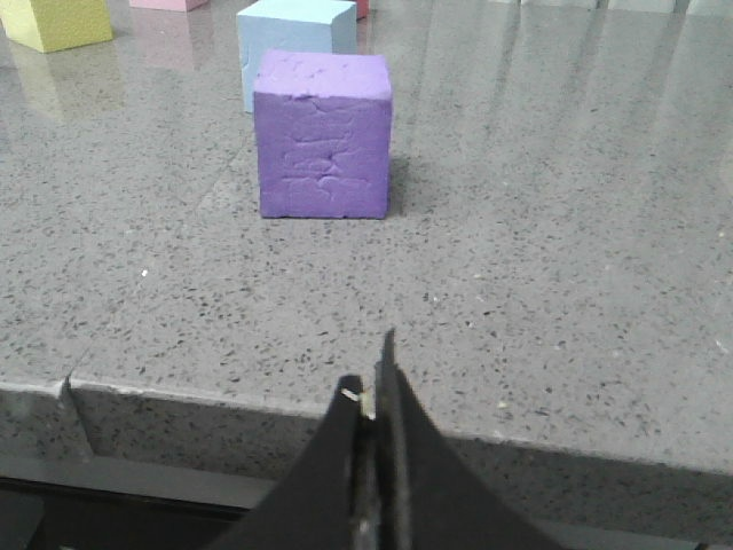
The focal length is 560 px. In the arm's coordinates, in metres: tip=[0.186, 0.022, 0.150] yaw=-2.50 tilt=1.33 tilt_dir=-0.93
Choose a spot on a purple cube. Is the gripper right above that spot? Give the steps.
Purple cube: at (323, 134)
Going straight down, the gripper lands at: (377, 416)
Gap right in the picture ≈ -0.020 m
Gap up in the picture ≈ 0.151 m
Picture right, in the arm's axes = (cos(yaw), sin(yaw)) = (cos(-2.50), sin(-2.50)) = (-0.801, -0.598)
Picture up, in the arm's axes = (-sin(yaw), cos(yaw)) = (0.598, -0.801)
Move = gap right × picture right + gap up × picture up = -0.020 × (-0.801, -0.598) + 0.151 × (0.598, -0.801) = (0.106, -0.109) m
Goal = tip + move = (0.186, 0.022) + (0.106, -0.109) = (0.292, -0.087) m
Length of the move = √(0.106² + (-0.109)²) = 0.152 m
Lined up (within 0.02 m)? 0.152 ≥ 0.02, so no
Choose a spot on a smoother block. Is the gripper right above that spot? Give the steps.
Smoother block: at (296, 34)
Going straight down, the gripper lands at: (377, 416)
Gap right in the picture ≈ -0.044 m
Gap up in the picture ≈ 0.271 m
Picture right, in the arm's axes = (cos(yaw), sin(yaw)) = (cos(-2.50), sin(-2.50)) = (-0.801, -0.598)
Picture up, in the arm's axes = (-sin(yaw), cos(yaw)) = (0.598, -0.801)
Move = gap right × picture right + gap up × picture up = -0.044 × (-0.801, -0.598) + 0.271 × (0.598, -0.801) = (0.197, -0.191) m
Goal = tip + move = (0.186, 0.022) + (0.197, -0.191) = (0.383, -0.169) m
Length of the move = √(0.197² + (-0.191)²) = 0.274 m
Lined up (within 0.02 m)? 0.274 ≥ 0.02, so no
